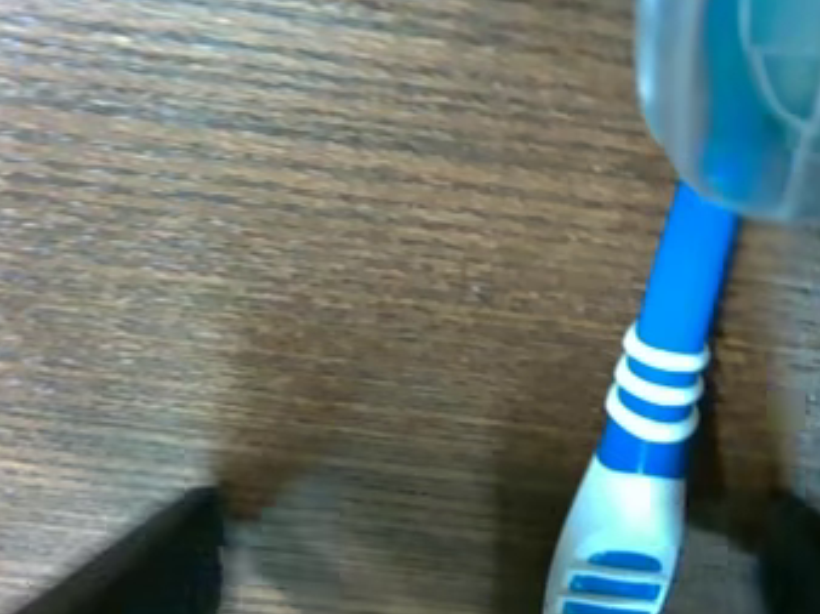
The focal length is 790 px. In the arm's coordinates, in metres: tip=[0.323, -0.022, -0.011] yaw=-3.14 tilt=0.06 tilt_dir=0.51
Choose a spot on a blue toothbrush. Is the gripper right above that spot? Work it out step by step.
Blue toothbrush: pixel (617, 556)
Where the gripper would land: (488, 511)
Offset right in the picture: about 0.015 m
Offset up in the picture: about 0.008 m (as if seen from straight overhead; perspective puts the point's pixel below the landing spot)
Picture right, in the arm's axes = (cos(yaw), sin(yaw)) = (cos(-3.14), sin(-3.14)) = (-1.000, -0.002)
Picture up, in the arm's axes = (-sin(yaw), cos(yaw)) = (0.002, -1.000)
Move = offset right * picture right + offset up * picture up = 0.015 * (-1.000, -0.002) + 0.008 * (0.002, -1.000) = (-0.015, -0.008) m
New position = tip + move = (0.323, -0.022) + (-0.015, -0.008) = (0.308, -0.030) m
Distance to move = sqrt((-0.015)^2 + (-0.008)^2) = 0.017 m
Lined up (within 0.02 m)? 0.017 < 0.02, so yes
